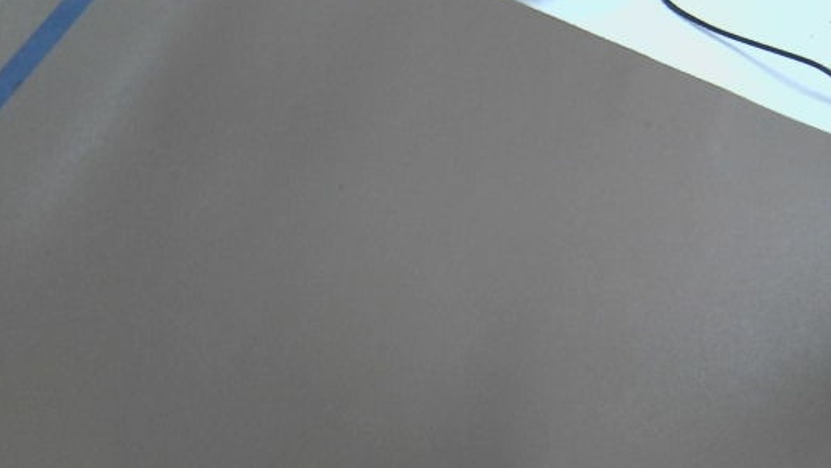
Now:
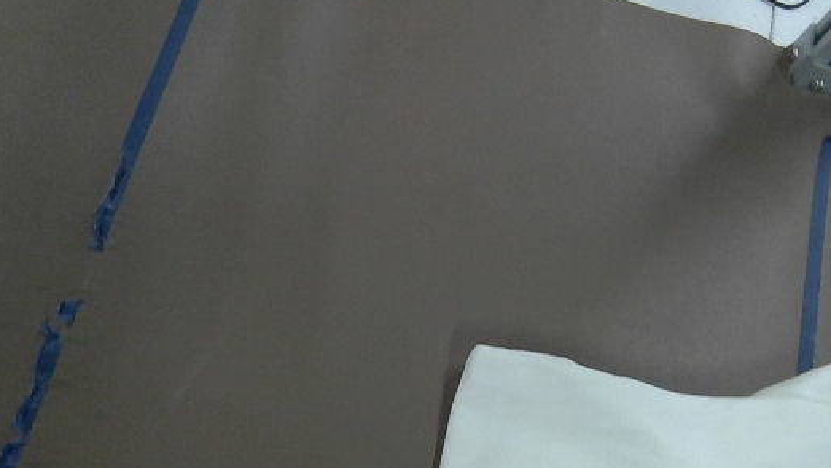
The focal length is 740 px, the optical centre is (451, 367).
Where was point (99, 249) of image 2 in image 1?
out of view
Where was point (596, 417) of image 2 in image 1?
out of view
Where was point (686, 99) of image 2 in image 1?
out of view
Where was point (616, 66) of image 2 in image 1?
[732, 200]
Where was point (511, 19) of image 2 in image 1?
[567, 109]
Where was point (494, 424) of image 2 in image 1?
out of view
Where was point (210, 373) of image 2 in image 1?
out of view
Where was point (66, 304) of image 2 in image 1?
out of view
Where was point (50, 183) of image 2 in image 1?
out of view
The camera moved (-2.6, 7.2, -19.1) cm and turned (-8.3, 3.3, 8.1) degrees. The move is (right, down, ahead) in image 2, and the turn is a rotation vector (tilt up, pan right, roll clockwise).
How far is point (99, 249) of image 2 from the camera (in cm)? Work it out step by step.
Match in image 1: out of view, so can't triangulate
Depth ≈ 38.1 cm
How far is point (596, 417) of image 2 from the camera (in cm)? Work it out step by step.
Match in image 1: out of view, so can't triangulate
Depth ≈ 40.1 cm
